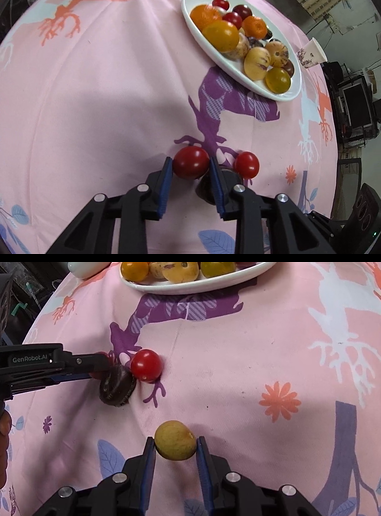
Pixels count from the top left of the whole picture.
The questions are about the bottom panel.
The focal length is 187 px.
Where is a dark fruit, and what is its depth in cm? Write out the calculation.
Location: (117, 389)
Endpoints: (106, 404), (127, 367)
Span in the image = √((127 − 106)² + (404 − 367)²) = 43 px
True span ≈ 3.9 cm
Depth = focal length × true span / span in the image = 187 × 3.9 / 43 = 17.0 cm
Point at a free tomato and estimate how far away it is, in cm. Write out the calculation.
Location: (146, 366)
Endpoints: (131, 359), (162, 372)
Span in the image = √((162 − 131)² + (372 − 359)²) = 34 px
True span ≈ 3.0 cm
Depth = focal length × true span / span in the image = 187 × 3.0 / 34 = 16.5 cm
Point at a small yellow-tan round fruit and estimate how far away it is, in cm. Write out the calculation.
Location: (175, 446)
Endpoints: (154, 440), (196, 440)
Span in the image = 196 − 154 = 42 px
True span ≈ 2.6 cm
Depth = focal length × true span / span in the image = 187 × 2.6 / 42 = 11.6 cm
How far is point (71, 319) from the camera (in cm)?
29.1
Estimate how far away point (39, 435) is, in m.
0.221
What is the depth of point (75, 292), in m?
0.343
